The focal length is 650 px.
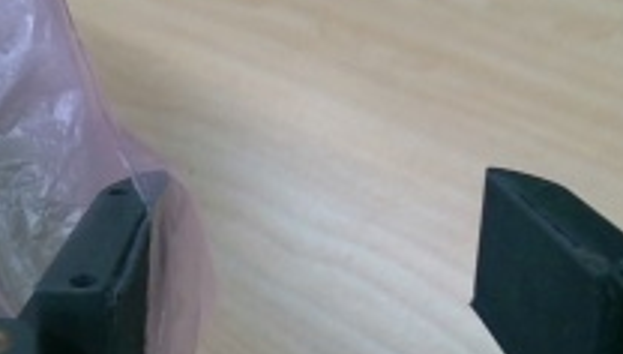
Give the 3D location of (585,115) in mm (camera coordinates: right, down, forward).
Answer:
(120, -27, 294)

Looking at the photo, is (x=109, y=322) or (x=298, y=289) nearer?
(x=109, y=322)

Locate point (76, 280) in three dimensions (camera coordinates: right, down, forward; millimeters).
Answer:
(-25, 11, 67)

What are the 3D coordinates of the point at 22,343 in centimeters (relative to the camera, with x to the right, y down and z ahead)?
(-2.8, 1.6, 6.1)

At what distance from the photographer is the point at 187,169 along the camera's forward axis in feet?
1.00

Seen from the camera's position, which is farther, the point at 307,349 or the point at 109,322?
the point at 307,349

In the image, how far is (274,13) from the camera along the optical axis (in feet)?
1.26

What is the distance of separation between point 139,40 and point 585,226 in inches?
13.48

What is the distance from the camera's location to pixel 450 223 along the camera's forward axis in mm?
264

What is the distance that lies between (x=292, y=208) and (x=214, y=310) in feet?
0.18

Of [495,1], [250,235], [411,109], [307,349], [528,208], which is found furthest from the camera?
[495,1]

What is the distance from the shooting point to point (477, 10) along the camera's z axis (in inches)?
14.07

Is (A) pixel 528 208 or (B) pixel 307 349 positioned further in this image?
(B) pixel 307 349

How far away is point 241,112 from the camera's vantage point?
328 millimetres

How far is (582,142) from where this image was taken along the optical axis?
0.28 meters

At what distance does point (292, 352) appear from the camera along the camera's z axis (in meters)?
0.23

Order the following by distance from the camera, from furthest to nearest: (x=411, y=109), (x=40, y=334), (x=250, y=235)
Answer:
(x=411, y=109) > (x=250, y=235) > (x=40, y=334)

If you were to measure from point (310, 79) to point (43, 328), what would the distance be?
28.2 centimetres

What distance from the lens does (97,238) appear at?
76mm

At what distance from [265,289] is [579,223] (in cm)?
18.2

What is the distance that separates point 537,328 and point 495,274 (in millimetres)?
13

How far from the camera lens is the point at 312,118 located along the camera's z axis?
1.040 ft
